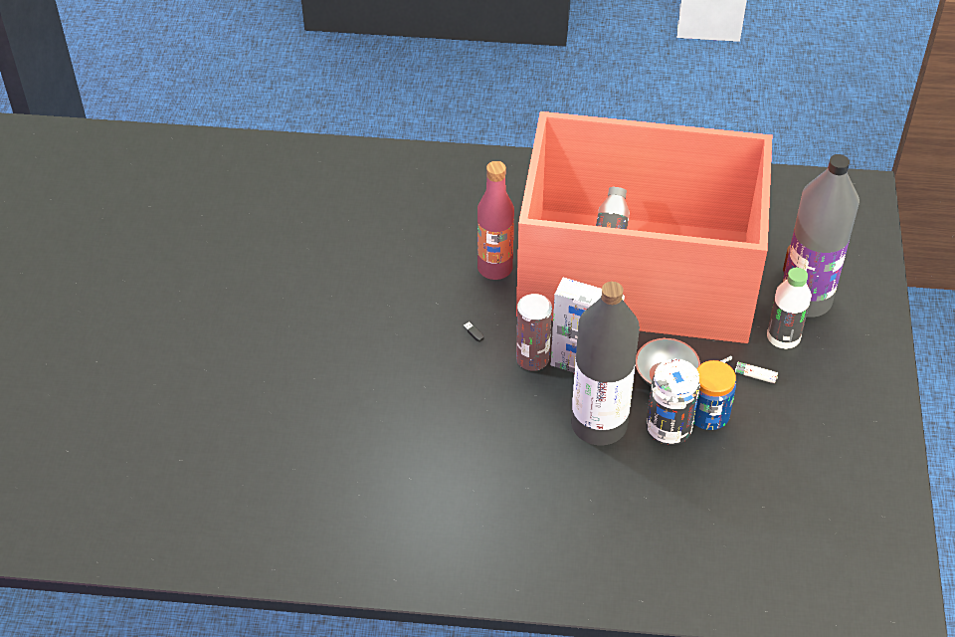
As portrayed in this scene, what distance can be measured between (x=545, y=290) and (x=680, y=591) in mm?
547

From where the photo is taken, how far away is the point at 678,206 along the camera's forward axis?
8.570 ft

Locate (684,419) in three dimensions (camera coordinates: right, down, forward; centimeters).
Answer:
(31.2, 15.2, 229.3)

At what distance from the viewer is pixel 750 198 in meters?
2.572

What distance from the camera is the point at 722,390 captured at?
2.288 meters

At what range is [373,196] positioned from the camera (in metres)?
2.697

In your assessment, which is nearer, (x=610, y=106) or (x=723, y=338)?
(x=723, y=338)

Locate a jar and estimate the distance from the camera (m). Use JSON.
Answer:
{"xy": [672, 402], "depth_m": 2.256}

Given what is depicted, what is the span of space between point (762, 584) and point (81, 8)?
309.3 cm

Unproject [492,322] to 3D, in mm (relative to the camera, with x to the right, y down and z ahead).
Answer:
(25, 7, 2505)

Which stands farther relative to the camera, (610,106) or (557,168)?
(610,106)

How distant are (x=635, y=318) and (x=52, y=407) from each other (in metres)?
0.928

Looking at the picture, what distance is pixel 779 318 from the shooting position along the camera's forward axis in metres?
2.423

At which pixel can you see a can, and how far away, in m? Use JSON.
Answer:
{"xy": [533, 331], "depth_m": 2.360}

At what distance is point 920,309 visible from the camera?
373.4cm

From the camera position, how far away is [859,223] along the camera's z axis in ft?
8.699

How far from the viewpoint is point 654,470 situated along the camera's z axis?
2.313m

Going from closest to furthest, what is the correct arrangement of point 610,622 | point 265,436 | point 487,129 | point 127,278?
point 610,622
point 265,436
point 127,278
point 487,129

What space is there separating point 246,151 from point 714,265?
3.017ft
